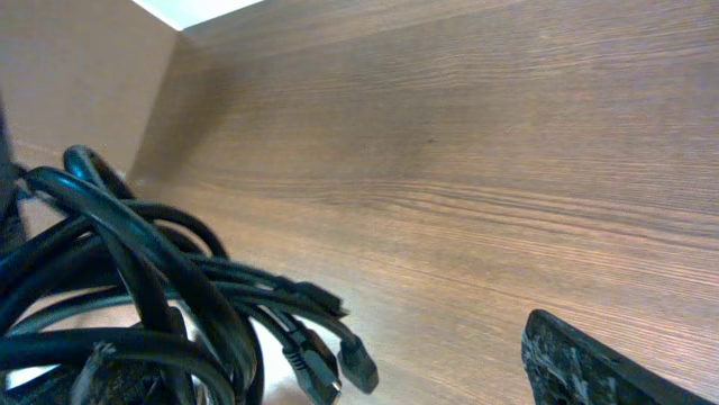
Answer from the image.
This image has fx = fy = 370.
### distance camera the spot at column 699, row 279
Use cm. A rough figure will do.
Roughly 28 cm from the viewpoint.

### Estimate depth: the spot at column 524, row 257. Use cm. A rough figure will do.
I'd estimate 36 cm.

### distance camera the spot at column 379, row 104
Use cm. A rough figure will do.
52 cm from the camera.

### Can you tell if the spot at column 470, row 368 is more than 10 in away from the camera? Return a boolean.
true

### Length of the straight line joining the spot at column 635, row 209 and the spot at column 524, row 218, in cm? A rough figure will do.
9 cm or so.

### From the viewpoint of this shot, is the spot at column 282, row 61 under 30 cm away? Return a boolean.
false

